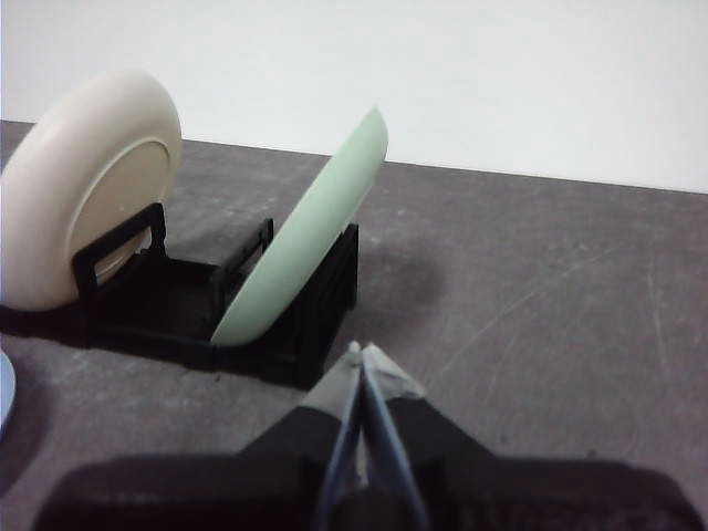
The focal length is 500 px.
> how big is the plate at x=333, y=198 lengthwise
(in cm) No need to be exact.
17
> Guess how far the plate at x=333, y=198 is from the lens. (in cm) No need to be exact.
27
